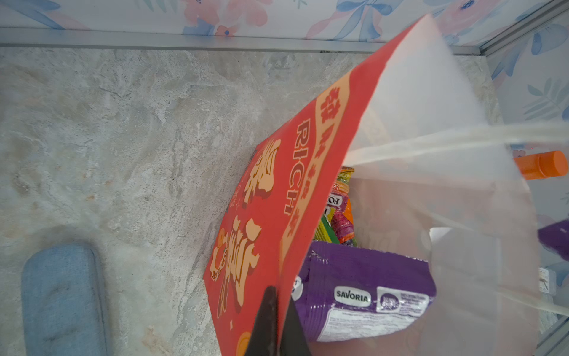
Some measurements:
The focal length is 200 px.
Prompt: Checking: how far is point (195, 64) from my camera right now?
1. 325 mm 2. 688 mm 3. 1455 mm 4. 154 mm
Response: 1. 325 mm

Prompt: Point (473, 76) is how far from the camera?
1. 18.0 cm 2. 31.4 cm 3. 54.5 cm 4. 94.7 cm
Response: 3. 54.5 cm

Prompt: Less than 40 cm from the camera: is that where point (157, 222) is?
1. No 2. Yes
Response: 2. Yes

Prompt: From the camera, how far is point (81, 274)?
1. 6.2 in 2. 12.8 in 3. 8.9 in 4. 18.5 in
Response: 3. 8.9 in

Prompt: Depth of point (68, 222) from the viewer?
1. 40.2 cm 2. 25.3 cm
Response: 2. 25.3 cm

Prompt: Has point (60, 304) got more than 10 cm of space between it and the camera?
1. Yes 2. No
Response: 1. Yes

